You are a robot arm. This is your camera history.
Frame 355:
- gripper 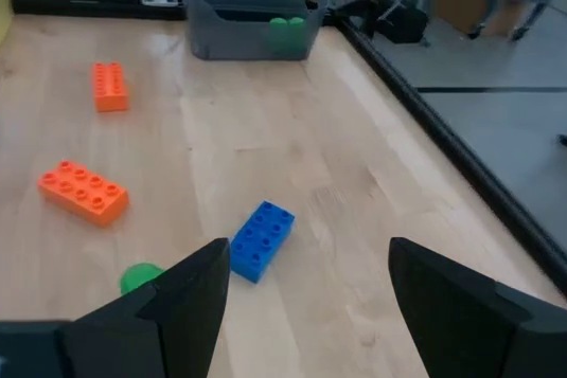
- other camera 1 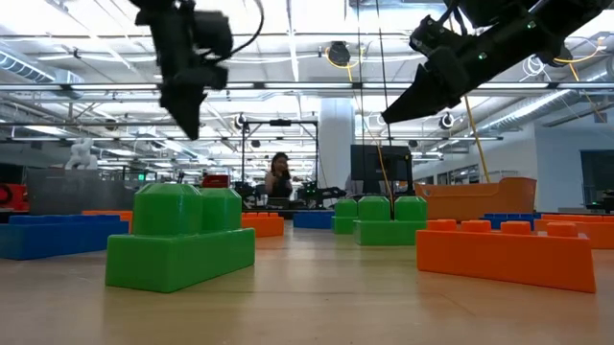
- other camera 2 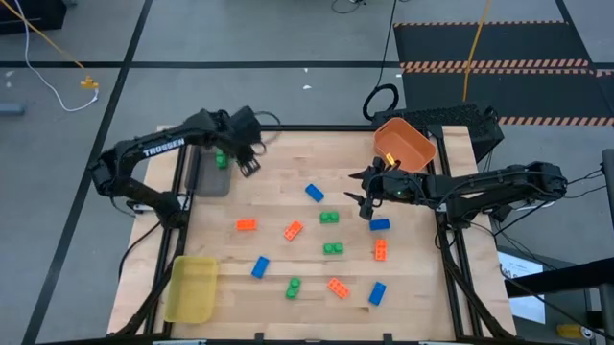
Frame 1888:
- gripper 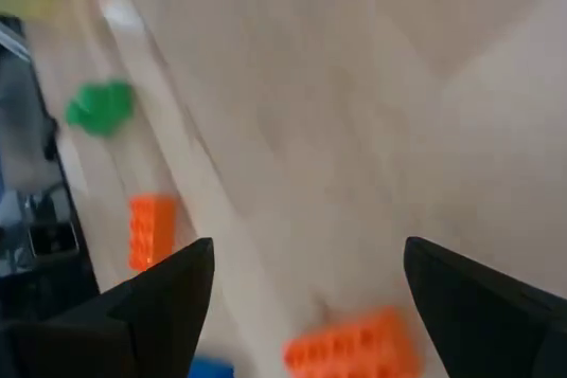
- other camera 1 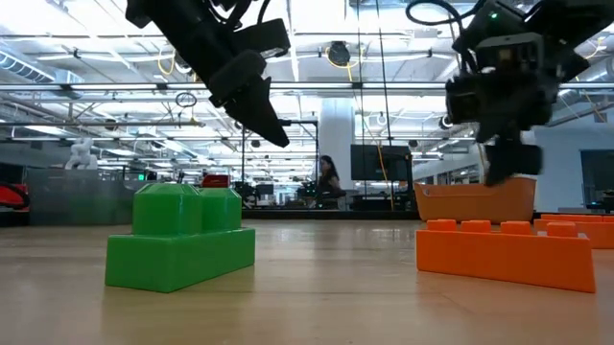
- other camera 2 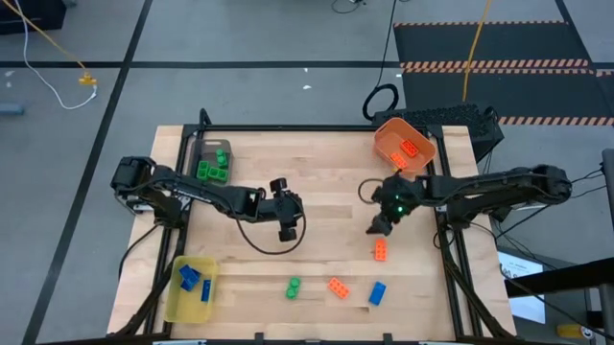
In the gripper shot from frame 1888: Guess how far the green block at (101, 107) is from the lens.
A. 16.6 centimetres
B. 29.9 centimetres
B.
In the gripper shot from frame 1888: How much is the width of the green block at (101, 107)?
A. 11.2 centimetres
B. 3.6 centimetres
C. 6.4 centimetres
C.
